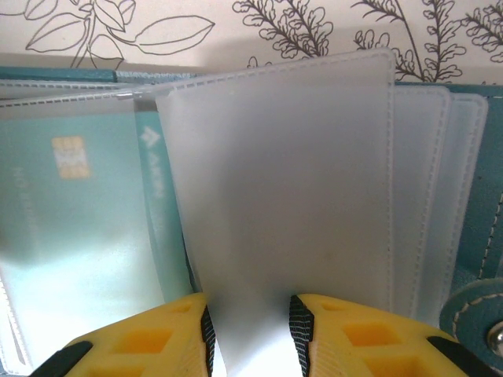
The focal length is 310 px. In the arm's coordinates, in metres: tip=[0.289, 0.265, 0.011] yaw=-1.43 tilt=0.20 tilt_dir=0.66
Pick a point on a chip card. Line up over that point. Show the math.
Chip card: pixel (78, 236)
Spot straight below the gripper: (257, 305)
Gap right in the image ≈ -0.048 m
Gap up in the image ≈ 0.025 m
Image right, in the arm's axes = (cos(yaw), sin(yaw)) = (cos(-1.43), sin(-1.43)) = (0.140, -0.990)
Image up, in the arm's axes = (-sin(yaw), cos(yaw)) = (0.990, 0.140)
Move = gap right × image right + gap up × image up = -0.048 × (0.140, -0.990) + 0.025 × (0.990, 0.140) = (0.018, 0.051) m
New position = tip + move = (0.289, 0.265) + (0.018, 0.051) = (0.307, 0.316) m
Distance to move = √(0.018² + 0.051²) = 0.054 m
Lined up already (within 0.02 m)? 0.054 ≥ 0.02, so no
